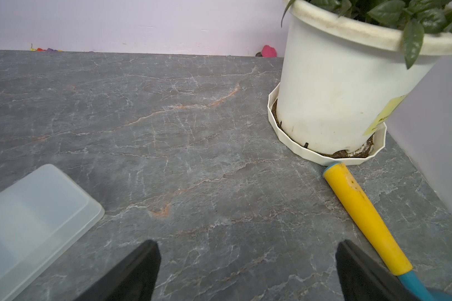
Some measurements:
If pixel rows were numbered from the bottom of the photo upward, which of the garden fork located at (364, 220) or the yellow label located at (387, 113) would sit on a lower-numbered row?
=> the garden fork
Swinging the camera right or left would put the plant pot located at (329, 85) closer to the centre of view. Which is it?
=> right
